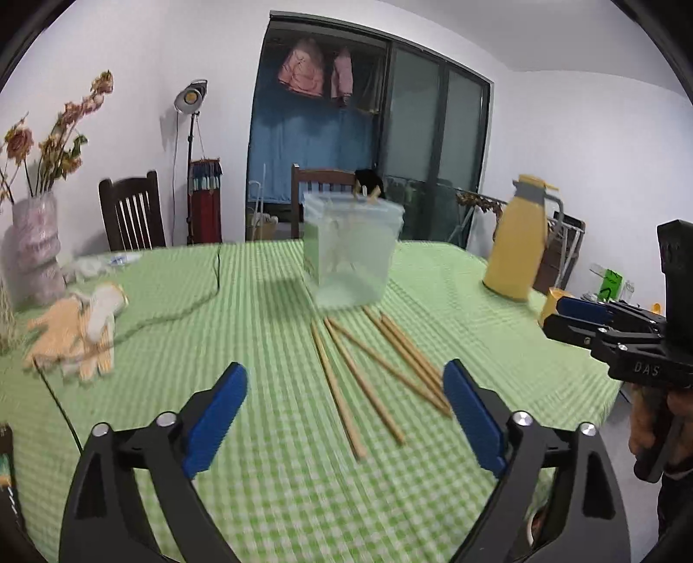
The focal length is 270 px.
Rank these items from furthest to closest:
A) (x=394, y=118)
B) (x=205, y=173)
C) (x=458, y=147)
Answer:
(x=458, y=147)
(x=394, y=118)
(x=205, y=173)

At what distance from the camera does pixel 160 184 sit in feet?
4.226

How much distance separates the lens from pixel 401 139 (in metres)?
2.145

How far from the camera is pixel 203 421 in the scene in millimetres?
70

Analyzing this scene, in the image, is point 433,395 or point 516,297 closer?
point 433,395

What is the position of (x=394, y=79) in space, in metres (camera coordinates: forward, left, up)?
(1.796, -0.458, 1.918)

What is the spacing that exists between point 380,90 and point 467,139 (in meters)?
1.064

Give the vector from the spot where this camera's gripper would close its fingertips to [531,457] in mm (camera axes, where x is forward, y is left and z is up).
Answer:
(-83, -51, -10)

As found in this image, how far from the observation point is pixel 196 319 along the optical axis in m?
0.375

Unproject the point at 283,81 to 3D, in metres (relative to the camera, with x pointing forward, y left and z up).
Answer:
(1.926, 0.584, 2.031)

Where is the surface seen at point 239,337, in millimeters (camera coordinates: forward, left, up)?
(356, 148, -65)

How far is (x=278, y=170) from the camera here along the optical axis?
9.826 ft

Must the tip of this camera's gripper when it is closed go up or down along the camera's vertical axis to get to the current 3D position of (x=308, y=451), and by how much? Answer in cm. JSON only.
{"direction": "down", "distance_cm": 11.4}

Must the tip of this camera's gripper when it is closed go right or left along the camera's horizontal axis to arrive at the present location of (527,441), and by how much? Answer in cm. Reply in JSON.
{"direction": "right", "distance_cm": 5.4}

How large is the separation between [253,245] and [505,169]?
9.957 feet

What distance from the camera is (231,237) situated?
1949 mm

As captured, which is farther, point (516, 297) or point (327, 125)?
point (327, 125)

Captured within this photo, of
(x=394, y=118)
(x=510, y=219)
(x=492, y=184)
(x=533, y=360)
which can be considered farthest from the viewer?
(x=492, y=184)

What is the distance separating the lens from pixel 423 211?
2.570 meters

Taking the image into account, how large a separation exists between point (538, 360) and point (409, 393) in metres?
0.268

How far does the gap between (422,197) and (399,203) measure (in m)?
0.270

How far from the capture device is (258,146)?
2769 millimetres

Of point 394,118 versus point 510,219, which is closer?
point 510,219

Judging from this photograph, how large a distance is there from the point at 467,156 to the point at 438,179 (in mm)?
484

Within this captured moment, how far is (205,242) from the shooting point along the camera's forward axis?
1622mm

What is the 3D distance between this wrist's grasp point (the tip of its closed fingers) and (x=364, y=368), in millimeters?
213

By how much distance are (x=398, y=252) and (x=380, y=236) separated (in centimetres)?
37.8
